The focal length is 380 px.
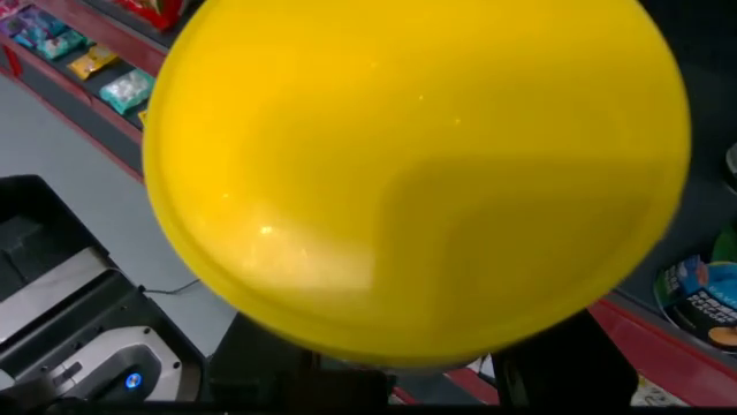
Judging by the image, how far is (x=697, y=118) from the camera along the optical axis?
0.344m

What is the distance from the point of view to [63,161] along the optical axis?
5.069 feet

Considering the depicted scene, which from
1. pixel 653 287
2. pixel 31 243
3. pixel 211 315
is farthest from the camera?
pixel 211 315

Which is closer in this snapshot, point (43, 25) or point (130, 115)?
point (130, 115)

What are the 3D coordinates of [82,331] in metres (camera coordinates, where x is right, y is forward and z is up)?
(-0.329, 0.434, -0.141)

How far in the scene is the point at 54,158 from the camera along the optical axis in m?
1.558

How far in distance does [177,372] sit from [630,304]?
0.422m

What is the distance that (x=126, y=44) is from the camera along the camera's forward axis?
485mm

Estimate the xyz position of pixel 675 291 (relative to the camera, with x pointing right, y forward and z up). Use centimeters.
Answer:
(18.5, 22.8, -5.0)

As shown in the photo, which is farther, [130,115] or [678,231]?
[130,115]

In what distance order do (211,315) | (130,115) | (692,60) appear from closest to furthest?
(692,60) < (130,115) < (211,315)

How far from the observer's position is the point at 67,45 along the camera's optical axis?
1.185 metres

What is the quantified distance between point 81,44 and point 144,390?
1.245m

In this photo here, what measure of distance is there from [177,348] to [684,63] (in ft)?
2.034

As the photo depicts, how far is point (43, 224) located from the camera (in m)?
0.500

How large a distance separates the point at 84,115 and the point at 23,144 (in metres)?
0.333

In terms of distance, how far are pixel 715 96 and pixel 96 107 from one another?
1.328 meters

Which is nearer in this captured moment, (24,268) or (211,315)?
(24,268)

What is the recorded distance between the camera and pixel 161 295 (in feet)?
4.154

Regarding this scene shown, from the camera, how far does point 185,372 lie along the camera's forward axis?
1.331 feet

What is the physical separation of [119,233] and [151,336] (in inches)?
45.92

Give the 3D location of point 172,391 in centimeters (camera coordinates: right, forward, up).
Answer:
(-20.4, 39.2, -19.0)

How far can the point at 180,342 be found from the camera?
431 mm
